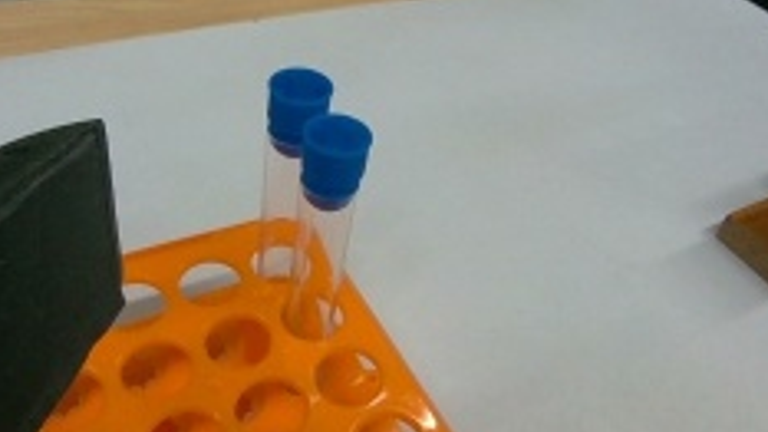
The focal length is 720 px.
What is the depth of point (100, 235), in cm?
8.2
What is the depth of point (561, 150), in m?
0.379
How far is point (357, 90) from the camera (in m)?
0.392
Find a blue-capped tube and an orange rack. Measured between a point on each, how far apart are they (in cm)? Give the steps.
Blue-capped tube: pixel (337, 140), depth ~ 16.8 cm
Orange rack: pixel (222, 417), depth ~ 17.9 cm
Offset across the image ~ 7.6 cm
Depth offset = 17.9 - 16.8 = 1.1 cm
Straight-line distance = sqrt(offset across the image**2 + depth offset**2) = sqrt(7.6**2 + 1.1**2) = 7.7 cm
